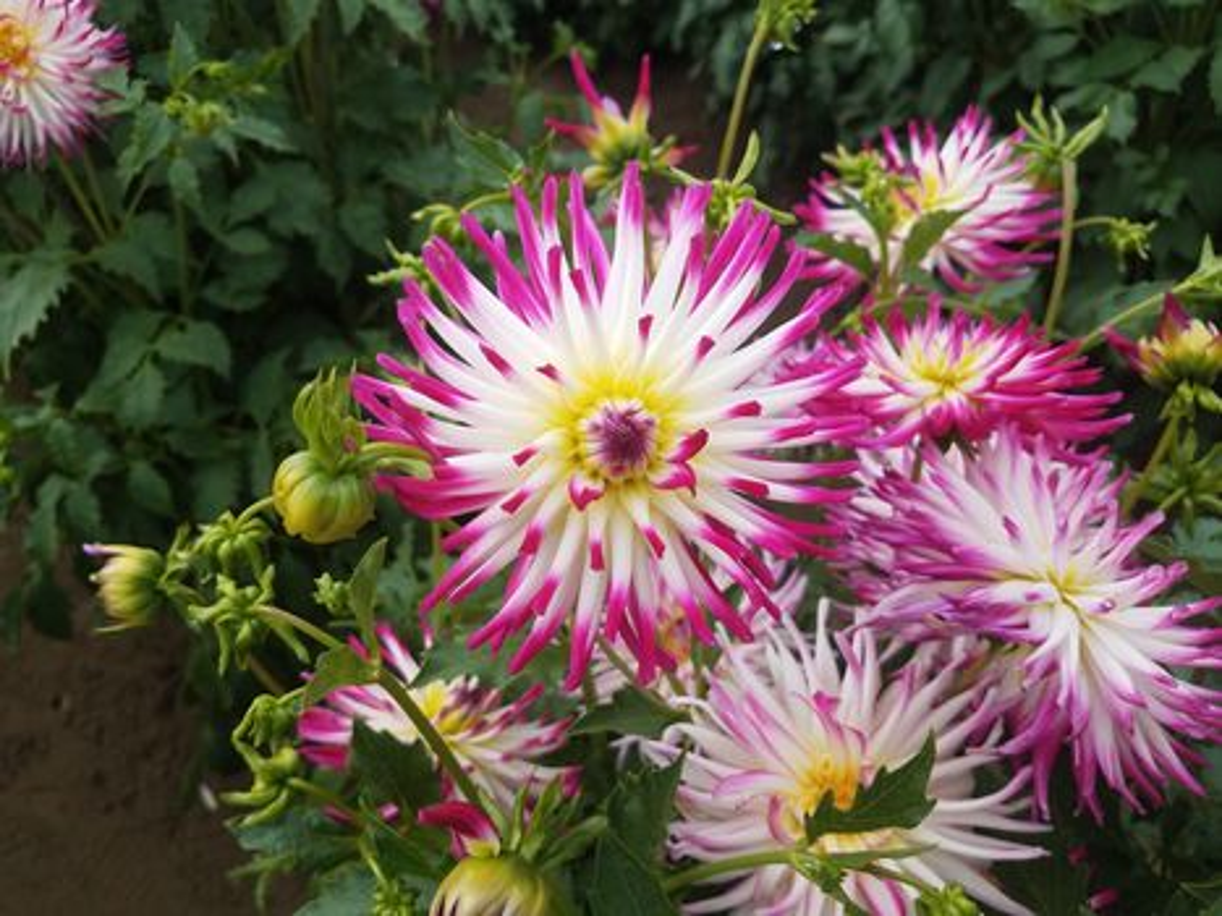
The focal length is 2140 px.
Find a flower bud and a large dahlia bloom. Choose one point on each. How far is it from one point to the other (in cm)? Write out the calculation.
Flower bud: pixel (320, 498), depth ≈ 58.5 cm
Large dahlia bloom: pixel (611, 425), depth ≈ 57.3 cm
Difference across the image ≈ 8.2 cm
Depth difference = 58.5 − 57.3 = 1.2 cm
Total distance = √(difference across the image² + depth difference²) = √(8.2² + 1.2²) = 8.3 cm
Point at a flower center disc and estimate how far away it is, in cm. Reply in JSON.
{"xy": [618, 438], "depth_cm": 57.4}
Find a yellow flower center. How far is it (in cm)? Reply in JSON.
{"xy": [616, 427], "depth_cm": 57.3}
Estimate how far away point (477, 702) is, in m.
0.724
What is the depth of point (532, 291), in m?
0.586
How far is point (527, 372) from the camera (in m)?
0.581
